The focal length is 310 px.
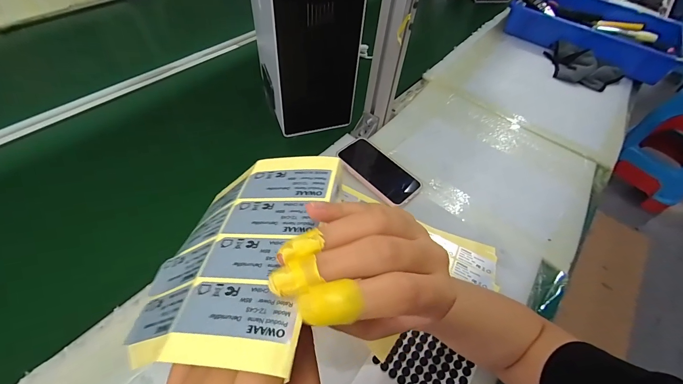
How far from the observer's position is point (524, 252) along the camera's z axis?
478mm

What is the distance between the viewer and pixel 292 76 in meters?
0.508

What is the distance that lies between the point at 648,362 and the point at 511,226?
130.7 centimetres

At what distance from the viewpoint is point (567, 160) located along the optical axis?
59.6cm

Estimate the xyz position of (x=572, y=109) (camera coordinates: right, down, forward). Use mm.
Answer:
(577, -206, 783)

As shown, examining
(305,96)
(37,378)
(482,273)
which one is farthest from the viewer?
(305,96)

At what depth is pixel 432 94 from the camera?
0.689 m

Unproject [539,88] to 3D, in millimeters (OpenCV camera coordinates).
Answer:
(536, -279, 846)

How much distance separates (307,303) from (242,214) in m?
0.081

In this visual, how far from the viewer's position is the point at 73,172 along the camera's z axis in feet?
2.030

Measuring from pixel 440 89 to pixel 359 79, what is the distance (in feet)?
0.773

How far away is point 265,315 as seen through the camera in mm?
131

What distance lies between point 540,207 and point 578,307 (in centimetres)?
117.2

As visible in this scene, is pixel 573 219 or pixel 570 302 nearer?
pixel 573 219

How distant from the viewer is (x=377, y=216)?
5.90 inches

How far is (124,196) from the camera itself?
0.675 m

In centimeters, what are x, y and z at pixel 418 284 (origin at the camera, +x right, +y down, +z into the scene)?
(3.3, 4.0, 13.4)

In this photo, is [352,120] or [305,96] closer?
[305,96]

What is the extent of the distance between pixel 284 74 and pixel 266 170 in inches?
13.74

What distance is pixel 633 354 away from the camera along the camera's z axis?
1.245 metres

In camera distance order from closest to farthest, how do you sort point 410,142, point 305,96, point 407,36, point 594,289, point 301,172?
point 301,172, point 407,36, point 305,96, point 410,142, point 594,289

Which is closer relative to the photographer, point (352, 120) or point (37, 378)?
point (37, 378)

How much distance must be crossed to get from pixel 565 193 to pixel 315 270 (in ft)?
1.915
